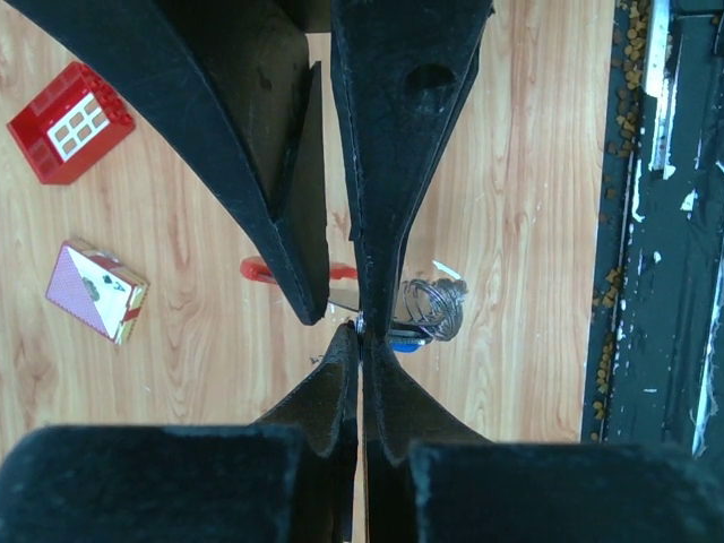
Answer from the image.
Input: distance from camera to the point at (636, 306), in centimeters? A rough figure will do. Just the number.
Output: 37
Input: distance from camera to the point at (567, 203), in centimeters? A rough figure will do. Just the number.
Output: 37
Input: distance from camera to the point at (234, 175), in centimeters? A rough figure will do. Just the number.
Output: 9
